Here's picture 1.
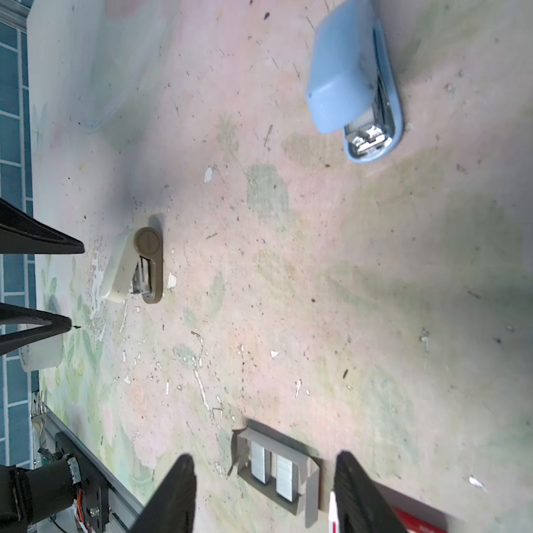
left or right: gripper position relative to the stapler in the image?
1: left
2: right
2
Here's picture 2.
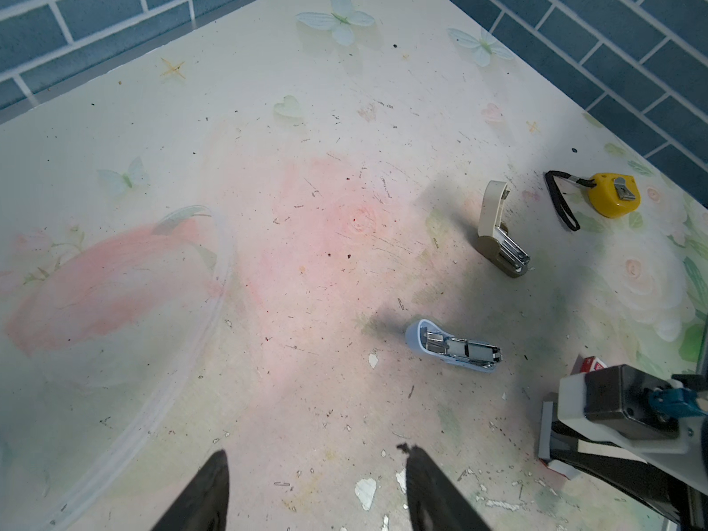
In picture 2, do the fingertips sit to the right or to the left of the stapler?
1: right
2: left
2
